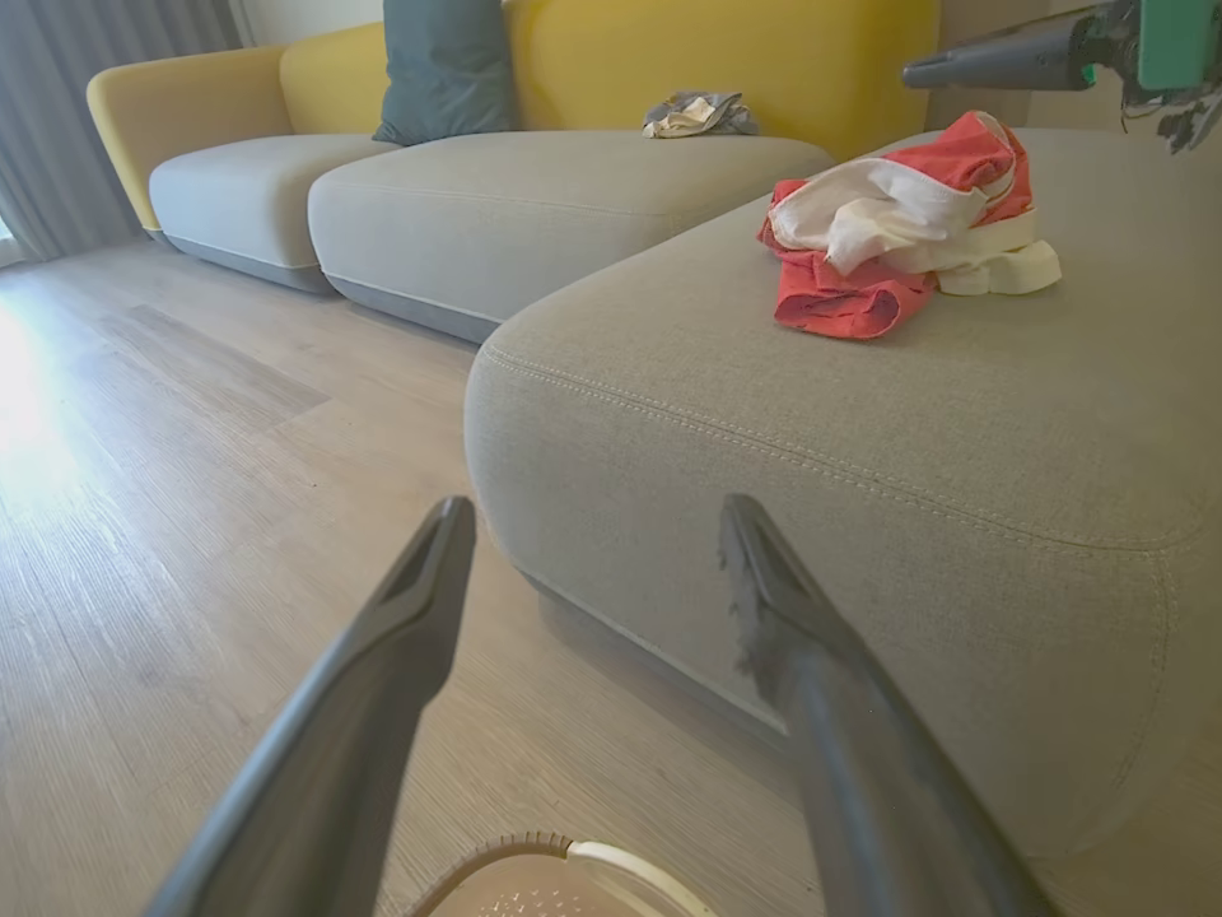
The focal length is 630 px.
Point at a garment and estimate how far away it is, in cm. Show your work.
Pixel: (910, 220)
Opposite edges: (880, 156), (922, 305)
Size in the image = sqrt((922 - 880)^2 + (305 - 156)^2) = 155 px
Real size ≈ 10.4 cm
Distance = focal length * real size / size in the image = 630 * 10.4 / 155 = 42.3 cm
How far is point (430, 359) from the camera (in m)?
1.33
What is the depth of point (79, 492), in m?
1.03
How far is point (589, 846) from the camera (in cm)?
36.1
